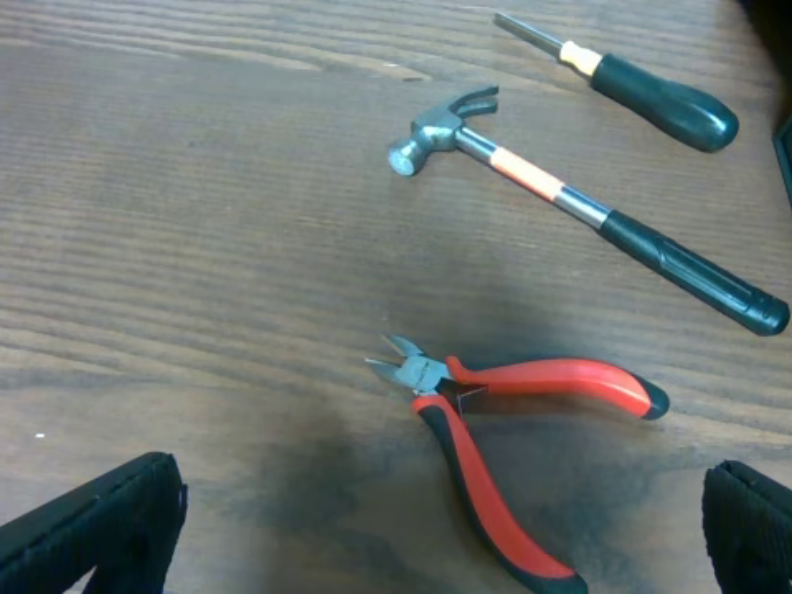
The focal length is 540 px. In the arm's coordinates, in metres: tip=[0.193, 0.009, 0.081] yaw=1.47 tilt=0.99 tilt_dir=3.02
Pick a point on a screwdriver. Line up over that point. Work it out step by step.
Screwdriver: pixel (685, 113)
Spot straight below the gripper: (436, 545)
Error right in the image ≈ 0.117 m
Error up in the image ≈ 0.189 m
Image right, in the arm's axes = (cos(yaw), sin(yaw)) = (cos(1.47), sin(1.47)) = (0.101, 0.995)
Image up, in the arm's axes = (-sin(yaw), cos(yaw)) = (-0.995, 0.101)
Move = error right * image right + error up * image up = 0.117 * (0.101, 0.995) + 0.189 * (-0.995, 0.101) = (-0.176, 0.136) m
New position = tip + move = (0.193, 0.009) + (-0.176, 0.136) = (0.017, 0.145) m
Distance to move = sqrt((-0.176)^2 + 0.136^2) = 0.222 m
Lined up already (within 0.02 m)? 0.222 >= 0.02, so no
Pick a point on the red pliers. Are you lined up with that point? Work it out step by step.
Red pliers: pixel (439, 380)
Spot straight below the gripper: (436, 545)
Error right in the image ≈ 0.000 m
Error up in the image ≈ 0.053 m
Image right, in the arm's axes = (cos(yaw), sin(yaw)) = (cos(1.47), sin(1.47)) = (0.101, 0.995)
Image up, in the arm's axes = (-sin(yaw), cos(yaw)) = (-0.995, 0.101)
Move = error right * image right + error up * image up = 0.000 * (0.101, 0.995) + 0.053 * (-0.995, 0.101) = (-0.053, 0.005) m
New position = tip + move = (0.193, 0.009) + (-0.053, 0.005) = (0.140, 0.014) m
Distance to move = sqrt((-0.053)^2 + 0.005^2) = 0.053 m
Lined up (within 0.02 m)? 0.053 >= 0.02, so no
